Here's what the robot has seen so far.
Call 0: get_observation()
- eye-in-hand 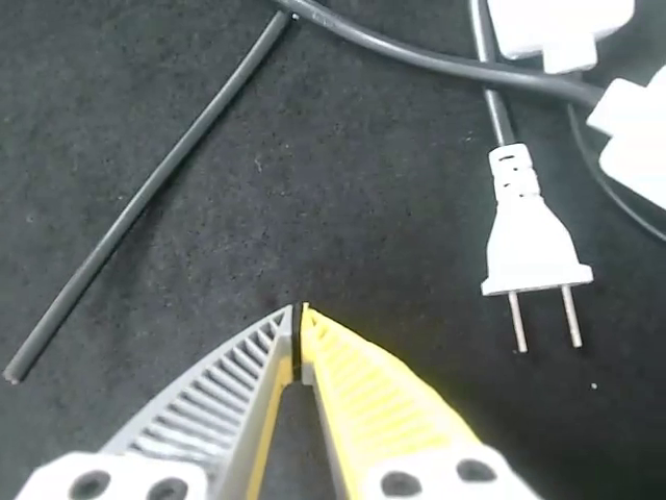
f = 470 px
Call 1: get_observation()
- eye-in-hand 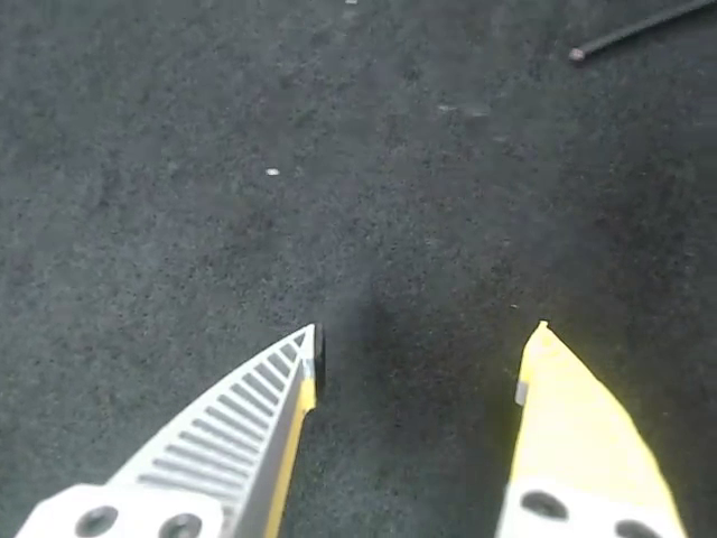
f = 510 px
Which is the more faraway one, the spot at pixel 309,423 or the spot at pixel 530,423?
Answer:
spot at pixel 309,423
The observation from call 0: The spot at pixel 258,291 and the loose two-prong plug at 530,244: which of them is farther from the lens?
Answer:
spot at pixel 258,291
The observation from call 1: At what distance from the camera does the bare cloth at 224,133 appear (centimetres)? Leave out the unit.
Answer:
14.3
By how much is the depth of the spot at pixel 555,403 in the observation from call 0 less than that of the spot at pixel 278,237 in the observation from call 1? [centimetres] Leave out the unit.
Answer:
2.1
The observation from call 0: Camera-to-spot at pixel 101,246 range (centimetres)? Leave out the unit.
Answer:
14.6
